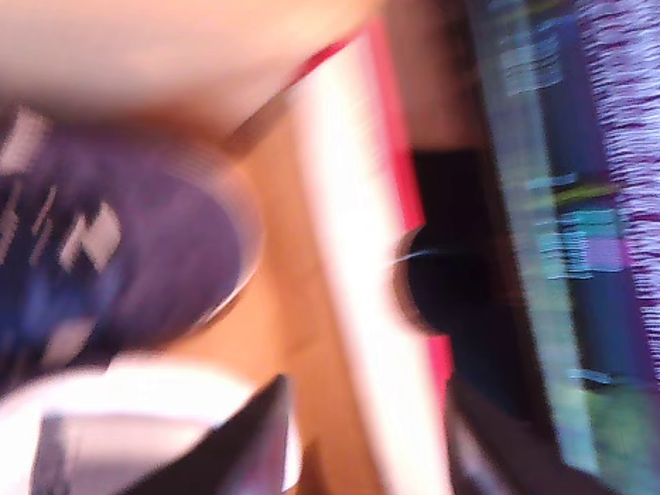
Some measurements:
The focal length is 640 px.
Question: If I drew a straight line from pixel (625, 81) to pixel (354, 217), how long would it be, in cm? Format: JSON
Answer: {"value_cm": 11.6}

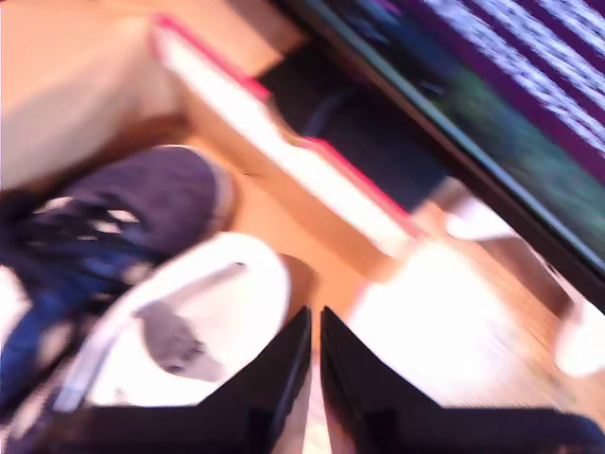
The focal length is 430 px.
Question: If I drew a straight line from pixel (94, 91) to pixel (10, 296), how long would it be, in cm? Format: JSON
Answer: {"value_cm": 12.3}

